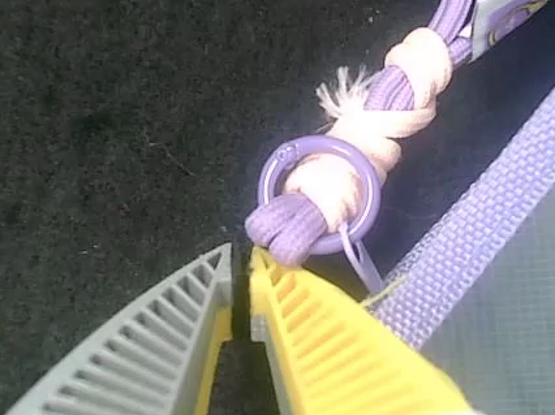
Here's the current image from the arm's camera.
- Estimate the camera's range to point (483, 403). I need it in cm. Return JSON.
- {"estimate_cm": 13.7}
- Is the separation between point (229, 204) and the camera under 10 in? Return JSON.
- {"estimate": true}
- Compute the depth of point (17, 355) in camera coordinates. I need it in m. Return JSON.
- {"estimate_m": 0.147}
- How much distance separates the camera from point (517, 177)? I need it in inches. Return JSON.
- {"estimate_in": 4.8}
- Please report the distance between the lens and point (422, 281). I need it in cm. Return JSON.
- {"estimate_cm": 12.5}
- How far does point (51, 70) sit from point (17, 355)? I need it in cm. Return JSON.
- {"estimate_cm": 6.9}
